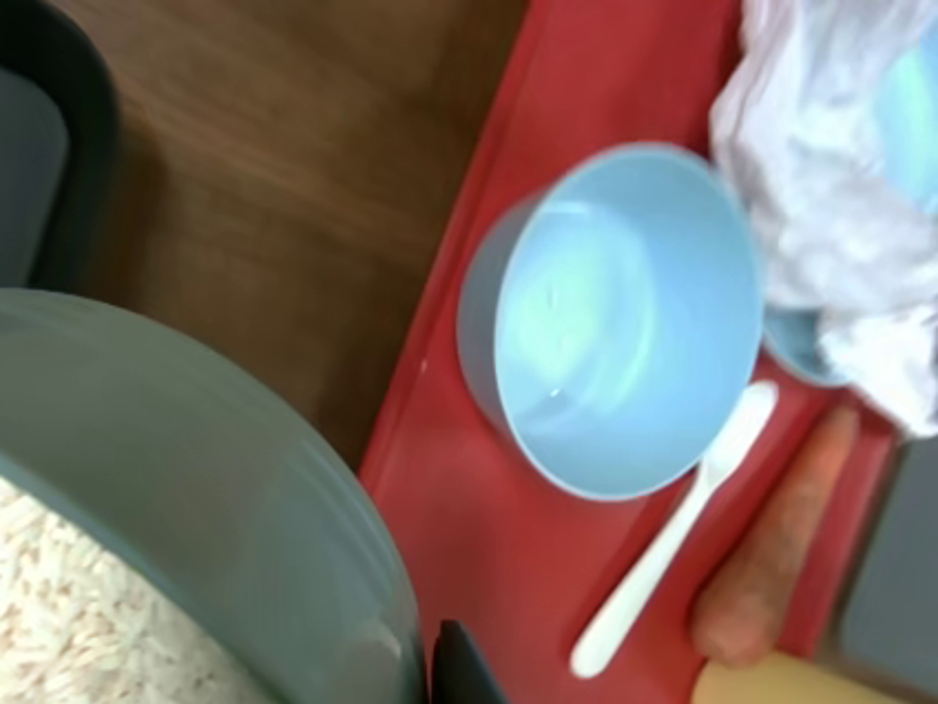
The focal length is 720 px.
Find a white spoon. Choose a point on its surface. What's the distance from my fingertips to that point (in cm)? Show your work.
Where the fingertips would meet: pixel (418, 655), depth ≈ 9.5 cm
White spoon: pixel (598, 643), depth ≈ 31.9 cm
Ahead = object depth - fingertip depth = 31.9 - 9.5 = 22.4 cm
Right of the fingertips ≈ 7.8 cm
Down from the fingertips ≈ 7.4 cm
Total distance = sqrt(ahead^2 + right^2 + down^2) = sqrt(22.4^2 + 7.8^2 + 7.4^2) = 24.8 cm
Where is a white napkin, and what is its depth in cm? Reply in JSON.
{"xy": [863, 264], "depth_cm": 28.2}
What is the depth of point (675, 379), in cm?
29.5
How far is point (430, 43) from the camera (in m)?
0.241
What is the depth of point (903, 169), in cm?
36.1
